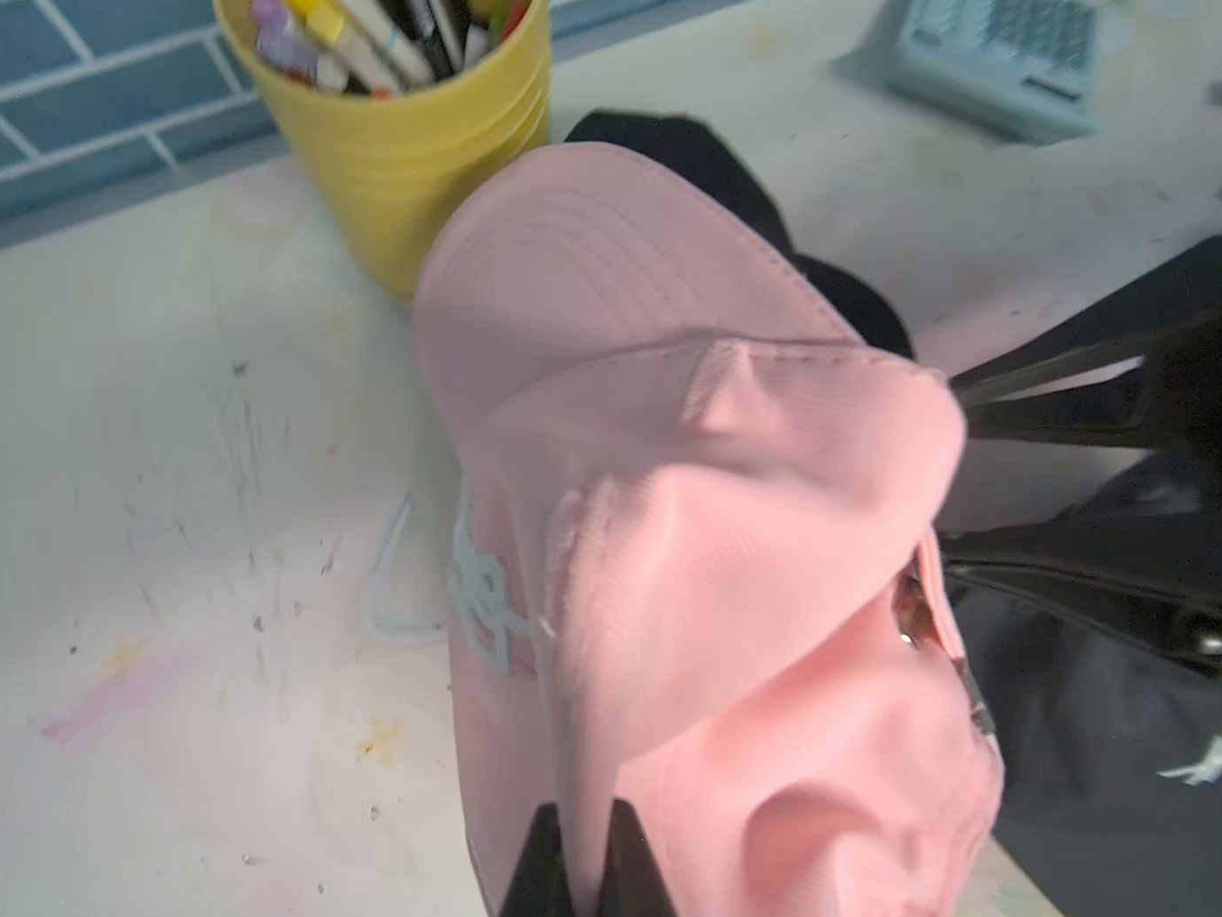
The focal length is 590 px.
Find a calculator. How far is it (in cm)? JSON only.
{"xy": [997, 53], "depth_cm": 37.0}
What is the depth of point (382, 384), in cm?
33.7
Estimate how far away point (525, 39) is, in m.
0.20
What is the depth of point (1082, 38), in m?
0.38
